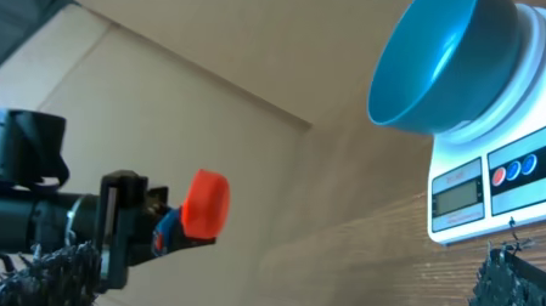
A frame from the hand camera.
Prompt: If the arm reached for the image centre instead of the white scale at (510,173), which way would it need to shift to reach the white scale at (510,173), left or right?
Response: right

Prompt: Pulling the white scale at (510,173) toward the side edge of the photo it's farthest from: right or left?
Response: left

